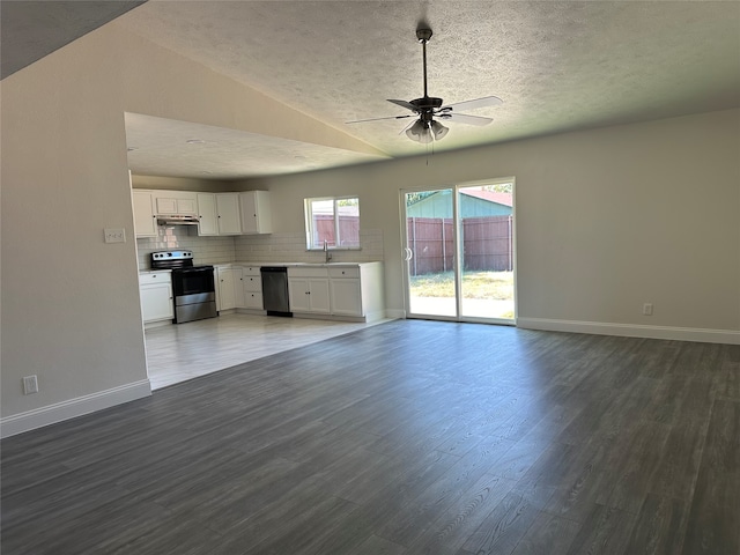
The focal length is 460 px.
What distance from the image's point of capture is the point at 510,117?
5.00m

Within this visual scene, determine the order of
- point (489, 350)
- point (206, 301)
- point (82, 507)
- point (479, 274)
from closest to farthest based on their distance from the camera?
1. point (82, 507)
2. point (489, 350)
3. point (479, 274)
4. point (206, 301)

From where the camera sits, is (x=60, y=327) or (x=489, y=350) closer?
(x=60, y=327)

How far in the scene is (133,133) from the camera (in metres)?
4.48

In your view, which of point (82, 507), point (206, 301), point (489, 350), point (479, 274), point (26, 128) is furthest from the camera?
point (206, 301)

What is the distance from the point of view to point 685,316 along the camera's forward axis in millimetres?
5090

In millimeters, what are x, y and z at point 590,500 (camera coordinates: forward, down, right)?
(2193, 1050, 1039)

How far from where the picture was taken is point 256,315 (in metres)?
8.23

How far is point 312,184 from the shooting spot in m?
7.90

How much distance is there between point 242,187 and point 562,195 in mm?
5728

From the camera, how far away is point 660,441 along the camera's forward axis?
2.76m

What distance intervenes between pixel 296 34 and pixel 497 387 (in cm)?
323

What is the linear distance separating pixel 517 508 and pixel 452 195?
498 cm

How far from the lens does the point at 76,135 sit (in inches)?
139

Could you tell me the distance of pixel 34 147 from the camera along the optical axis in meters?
3.31

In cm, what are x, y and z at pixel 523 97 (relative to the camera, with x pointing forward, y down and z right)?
(449, -174, 148)

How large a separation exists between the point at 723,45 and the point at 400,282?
4.67 m

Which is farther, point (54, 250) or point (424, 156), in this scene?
point (424, 156)

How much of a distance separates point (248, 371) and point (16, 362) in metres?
1.87

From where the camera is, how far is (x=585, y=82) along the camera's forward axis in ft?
13.5

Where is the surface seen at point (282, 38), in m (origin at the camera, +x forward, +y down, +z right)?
(3.68, -1.89, -0.69)

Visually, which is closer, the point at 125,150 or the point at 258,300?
the point at 125,150

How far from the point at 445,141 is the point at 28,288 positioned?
466cm
